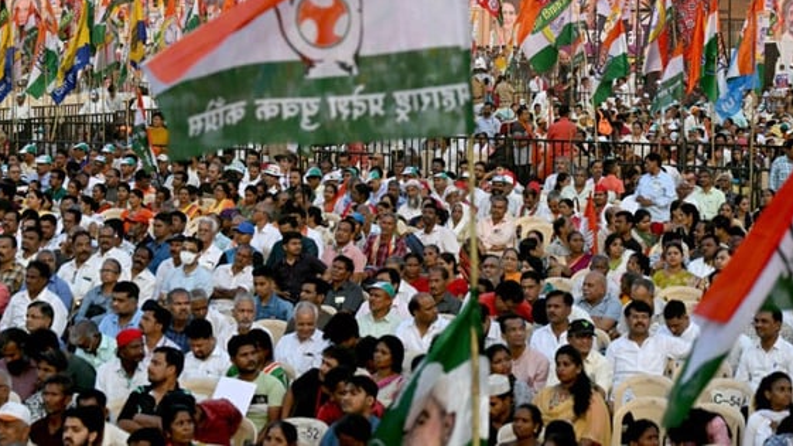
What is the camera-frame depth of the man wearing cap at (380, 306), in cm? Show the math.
Opposite edges: (378, 281), (378, 337)
Actual span parallel to the image plane ~ 33.5 cm
Span in the image = 337 - 281 = 56 px
Focal length ~ 1990 px
Distance = focal length * actual span / span in the image = 1990 * 33.5 / 56 = 1190.4 cm
